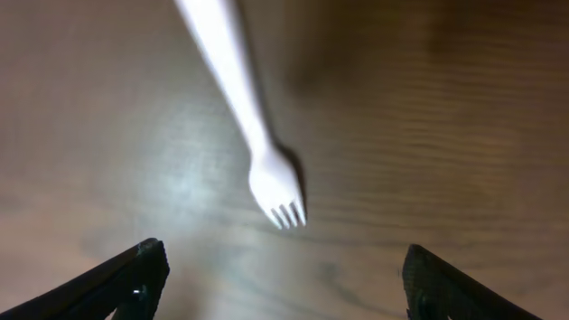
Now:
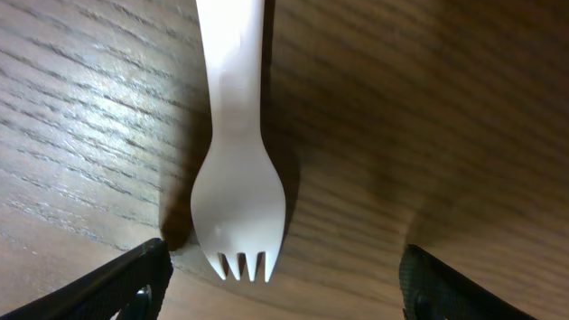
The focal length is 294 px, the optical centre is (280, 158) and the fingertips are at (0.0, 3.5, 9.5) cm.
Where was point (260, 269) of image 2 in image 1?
[297, 217]
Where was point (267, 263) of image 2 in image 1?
[299, 211]
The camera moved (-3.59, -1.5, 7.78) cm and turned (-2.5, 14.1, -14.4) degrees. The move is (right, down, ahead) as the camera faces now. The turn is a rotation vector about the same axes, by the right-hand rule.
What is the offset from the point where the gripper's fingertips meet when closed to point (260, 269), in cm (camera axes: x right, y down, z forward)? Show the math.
Same point in image 1: (297, 217)
Lens distortion: small
Without the rotation = (297, 217) rotated by (2.5, -14.1, 14.4) degrees = (211, 198)
Disparity in y = 198 - 269 = -71 px
Pixels from centre = 198 - 158 = 40 px
Depth = (focal length * move down - pixels from centre * move ahead) / disparity = (294 * (-1.5) - 40 * 7.78) / (-71) = (-441 - 311.2) / (-71) = -752.2 / (-71) = 10.6 cm
Right of the camera = (x - centre x) * depth / focal length = (260 - 280) * 10.6 / 294 = -0.7 cm
Down from the camera = (y - centre y) * depth / focal length = (269 - 158) * 10.6 / 294 = 4.0 cm
From the fingertips = (right, down, depth) - fingertips = (-0.7, 4.0, 10.6) - (0.0, 3.5, 9.5) = (-0.7, 0.5, 1.1) cm
Between the fingers? maybe
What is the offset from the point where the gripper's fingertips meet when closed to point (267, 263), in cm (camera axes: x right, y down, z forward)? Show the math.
Same point in image 1: (299, 211)
Lens distortion: small
Without the rotation = (299, 211) rotated by (2.5, -14.1, 14.4) degrees = (214, 193)
Disparity in y = 193 - 263 = -70 px
Pixels from centre = 193 - 158 = 35 px
Depth = (focal length * move down - pixels from centre * move ahead) / disparity = (294 * (-1.5) - 35 * 7.78) / (-70) = (-441 - 272.3) / (-70) = -713.3 / (-70) = 10.2 cm
Right of the camera = (x - centre x) * depth / focal length = (267 - 280) * 10.2 / 294 = -0.5 cm
Down from the camera = (y - centre y) * depth / focal length = (263 - 158) * 10.2 / 294 = 3.6 cm
From the fingertips = (right, down, depth) - fingertips = (-0.5, 3.6, 10.2) - (0.0, 3.5, 9.5) = (-0.5, 0.1, 0.7) cm
Between the fingers? maybe
